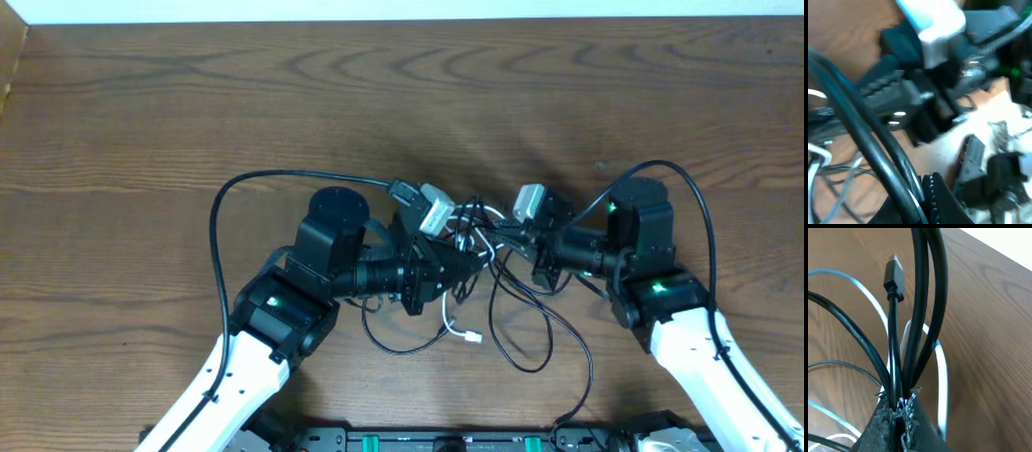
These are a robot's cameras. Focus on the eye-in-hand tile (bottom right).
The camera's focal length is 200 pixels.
distance camera pixel (997, 285)
A: 84 centimetres B: 142 centimetres C: 50 centimetres
C
Please verify whether the lens is less than 60 centimetres from pixel (971, 303).
A: Yes B: No
A
Depth to pixel (970, 399), please.
A: 30 centimetres B: 10 centimetres C: 18 centimetres D: 6 centimetres
A
How far away does pixel (897, 367) sit from the point where this was shot?
A: 4 centimetres B: 10 centimetres C: 7 centimetres
B
